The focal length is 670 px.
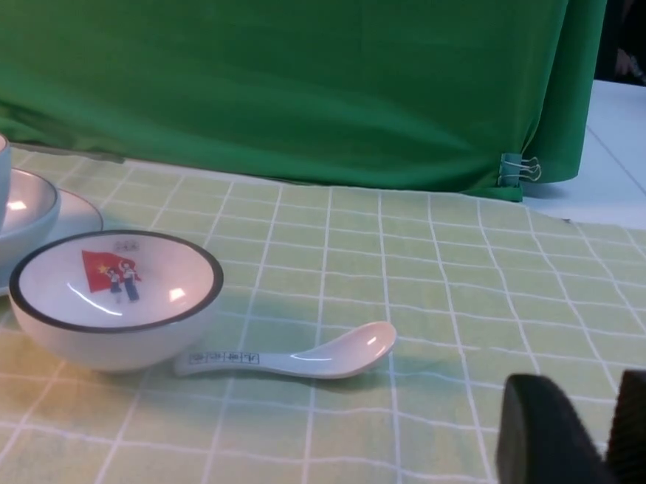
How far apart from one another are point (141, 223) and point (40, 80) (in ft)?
0.76

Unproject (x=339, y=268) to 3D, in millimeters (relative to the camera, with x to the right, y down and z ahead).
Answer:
(12, 20, 506)

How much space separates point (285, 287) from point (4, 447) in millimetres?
207

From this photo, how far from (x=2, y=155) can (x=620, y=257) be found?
477mm

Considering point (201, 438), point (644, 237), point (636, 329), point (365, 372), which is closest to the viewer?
point (201, 438)

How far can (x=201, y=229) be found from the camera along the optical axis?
0.55m

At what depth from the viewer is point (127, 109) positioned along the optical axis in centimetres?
67.8

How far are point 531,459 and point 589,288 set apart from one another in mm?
457

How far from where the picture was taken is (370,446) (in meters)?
0.34

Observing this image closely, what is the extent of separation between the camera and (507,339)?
0.44 meters

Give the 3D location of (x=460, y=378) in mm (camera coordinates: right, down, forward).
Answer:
(82, 82, 396)

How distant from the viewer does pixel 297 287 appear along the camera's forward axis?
477 mm

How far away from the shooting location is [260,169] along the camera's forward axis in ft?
2.19

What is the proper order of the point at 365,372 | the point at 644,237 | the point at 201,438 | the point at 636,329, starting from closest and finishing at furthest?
the point at 201,438
the point at 365,372
the point at 636,329
the point at 644,237

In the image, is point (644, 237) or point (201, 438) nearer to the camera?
point (201, 438)

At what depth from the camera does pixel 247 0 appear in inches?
24.49

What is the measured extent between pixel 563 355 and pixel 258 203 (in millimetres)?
296

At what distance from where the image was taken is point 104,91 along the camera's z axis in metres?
0.67

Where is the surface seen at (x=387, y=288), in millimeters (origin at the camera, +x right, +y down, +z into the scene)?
(47, 34, 484)

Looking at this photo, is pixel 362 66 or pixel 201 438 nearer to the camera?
pixel 201 438

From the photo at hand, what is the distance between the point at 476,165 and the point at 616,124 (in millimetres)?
375

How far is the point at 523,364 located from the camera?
415 millimetres

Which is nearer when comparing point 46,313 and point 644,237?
point 46,313
